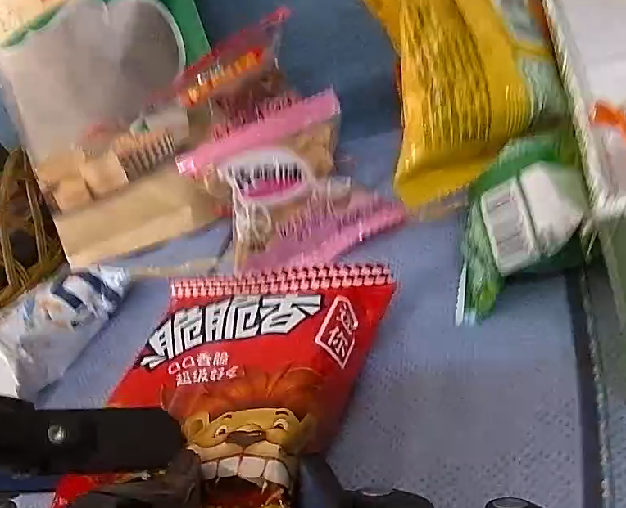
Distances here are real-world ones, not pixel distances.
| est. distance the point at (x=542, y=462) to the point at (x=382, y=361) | 7 centimeters |
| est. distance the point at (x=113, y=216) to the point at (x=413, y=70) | 21 centimeters |
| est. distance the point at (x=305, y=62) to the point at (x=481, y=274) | 20 centimeters |
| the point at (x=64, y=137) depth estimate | 33 centimeters |
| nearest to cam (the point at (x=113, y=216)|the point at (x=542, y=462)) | The point at (x=542, y=462) |
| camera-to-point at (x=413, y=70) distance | 20 centimeters |
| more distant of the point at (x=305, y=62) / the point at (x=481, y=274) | The point at (x=305, y=62) |
